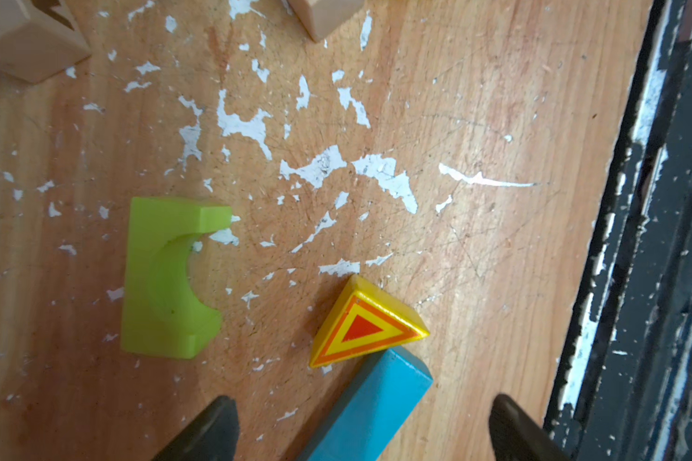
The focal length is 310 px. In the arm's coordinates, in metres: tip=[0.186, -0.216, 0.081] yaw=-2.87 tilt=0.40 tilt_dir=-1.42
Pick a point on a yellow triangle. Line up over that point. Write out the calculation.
Yellow triangle: pixel (366, 326)
Spot straight below the gripper: (357, 352)
Gap right in the picture ≈ 0.004 m
Gap up in the picture ≈ 0.011 m
Picture right, in the arm's axes = (cos(yaw), sin(yaw)) = (cos(-2.87), sin(-2.87)) = (-0.963, -0.268)
Picture up, in the arm's axes = (-sin(yaw), cos(yaw)) = (0.268, -0.963)
Move = gap right × picture right + gap up × picture up = 0.004 × (-0.963, -0.268) + 0.011 × (0.268, -0.963) = (-0.001, -0.012) m
Target = tip + move = (0.186, -0.216) + (-0.001, -0.012) = (0.185, -0.228) m
Distance to move = √((-0.001)² + (-0.012)²) = 0.012 m
Lined up to begin with (within 0.02 m)? 0.012 < 0.02, so yes
